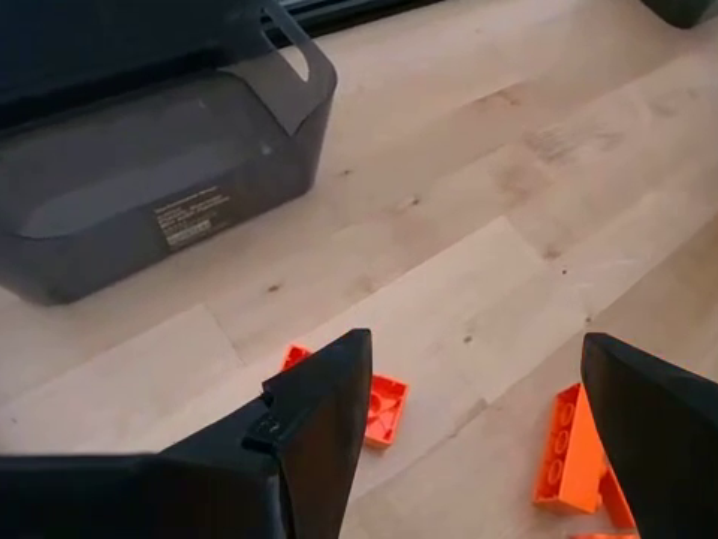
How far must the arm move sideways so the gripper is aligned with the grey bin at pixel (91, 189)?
216 mm left
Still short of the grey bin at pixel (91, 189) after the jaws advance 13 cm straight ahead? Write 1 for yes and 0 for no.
1
